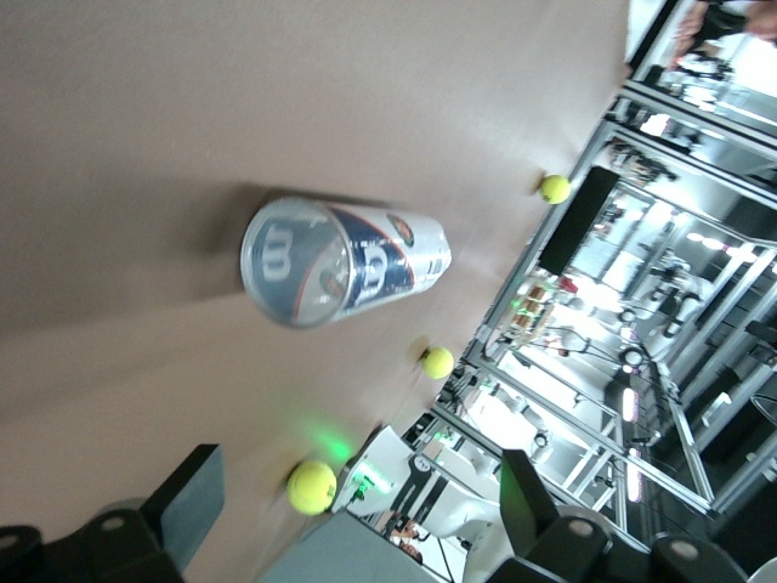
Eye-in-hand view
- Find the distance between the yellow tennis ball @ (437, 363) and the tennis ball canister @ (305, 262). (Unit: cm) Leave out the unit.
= 75.9
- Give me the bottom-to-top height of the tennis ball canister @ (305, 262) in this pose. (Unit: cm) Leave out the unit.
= 7.0
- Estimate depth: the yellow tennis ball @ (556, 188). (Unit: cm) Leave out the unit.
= 107.3
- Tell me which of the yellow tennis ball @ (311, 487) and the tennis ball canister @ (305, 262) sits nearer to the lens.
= tennis ball canister
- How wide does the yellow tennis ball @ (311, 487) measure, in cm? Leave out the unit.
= 6.5
